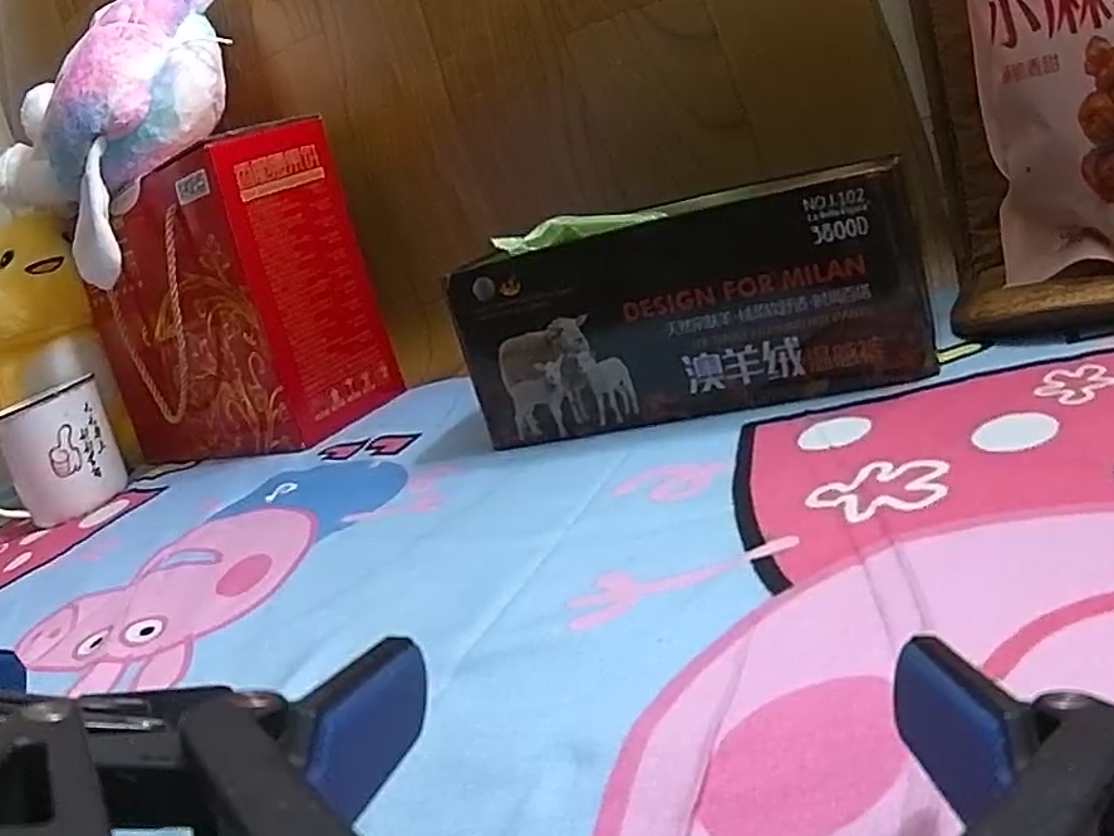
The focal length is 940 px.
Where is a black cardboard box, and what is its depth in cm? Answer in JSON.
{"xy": [786, 291], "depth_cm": 35.6}
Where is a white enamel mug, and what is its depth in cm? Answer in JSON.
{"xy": [60, 449], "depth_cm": 53.0}
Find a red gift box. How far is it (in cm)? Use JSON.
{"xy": [241, 330], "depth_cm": 52.0}
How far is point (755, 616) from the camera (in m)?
0.228
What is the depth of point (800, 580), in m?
0.237
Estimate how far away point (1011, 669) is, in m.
0.178
